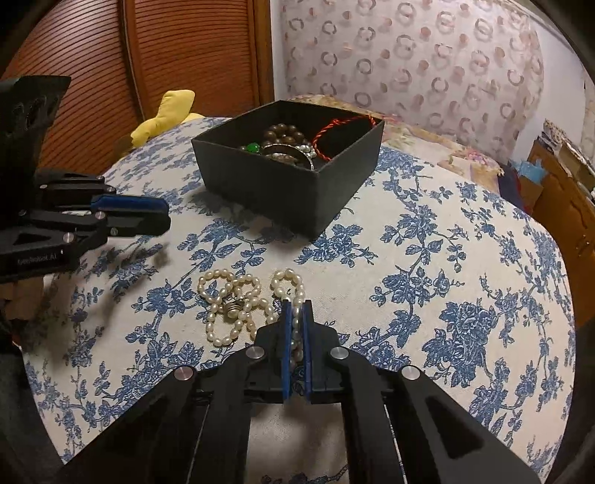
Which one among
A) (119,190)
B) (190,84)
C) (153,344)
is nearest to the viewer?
(153,344)

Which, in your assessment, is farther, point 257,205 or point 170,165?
point 170,165

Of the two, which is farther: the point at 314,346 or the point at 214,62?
the point at 214,62

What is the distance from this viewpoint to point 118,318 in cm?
12.6

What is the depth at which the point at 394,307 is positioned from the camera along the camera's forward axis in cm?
12.8

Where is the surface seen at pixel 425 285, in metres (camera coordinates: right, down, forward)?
(0.087, 0.023, 0.136)

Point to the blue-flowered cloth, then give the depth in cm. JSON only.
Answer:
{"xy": [428, 230], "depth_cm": 16.7}

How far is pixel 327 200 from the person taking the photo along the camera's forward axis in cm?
14.7

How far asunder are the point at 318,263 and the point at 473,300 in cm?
11.8

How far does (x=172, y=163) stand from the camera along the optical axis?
0.259m

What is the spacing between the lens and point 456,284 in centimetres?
13.5

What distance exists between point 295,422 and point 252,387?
0.166 feet

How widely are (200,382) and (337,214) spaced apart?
15.1cm

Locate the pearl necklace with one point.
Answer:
(238,305)

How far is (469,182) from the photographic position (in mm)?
214

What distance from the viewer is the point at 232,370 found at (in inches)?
2.67

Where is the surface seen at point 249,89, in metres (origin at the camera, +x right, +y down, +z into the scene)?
(-0.269, -0.920, 1.052)

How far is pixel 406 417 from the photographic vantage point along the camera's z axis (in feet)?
0.163

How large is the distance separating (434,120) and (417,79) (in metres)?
0.381
